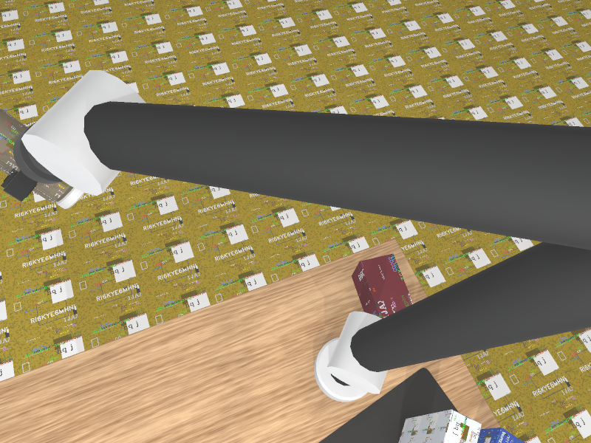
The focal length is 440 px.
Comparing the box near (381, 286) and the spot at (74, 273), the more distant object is the spot at (74, 273).
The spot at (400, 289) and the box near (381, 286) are 3.3 centimetres apart.
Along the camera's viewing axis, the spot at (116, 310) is 146.1 centimetres out.
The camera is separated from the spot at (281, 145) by 26.5 centimetres.
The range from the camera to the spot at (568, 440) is 139.2 centimetres.
